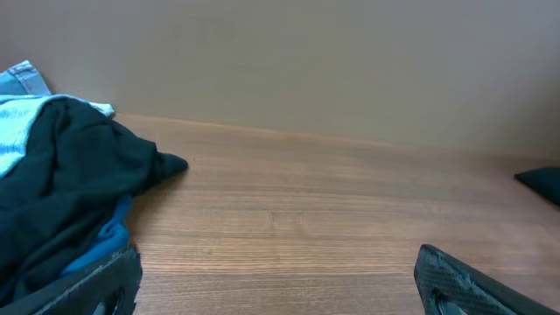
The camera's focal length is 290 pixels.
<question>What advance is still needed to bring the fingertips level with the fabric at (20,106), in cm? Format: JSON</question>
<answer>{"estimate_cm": 24.5}</answer>
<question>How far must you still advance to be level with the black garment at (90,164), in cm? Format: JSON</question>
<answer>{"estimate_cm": 19.4}</answer>
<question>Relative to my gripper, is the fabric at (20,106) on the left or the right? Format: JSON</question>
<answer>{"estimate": "left"}</answer>
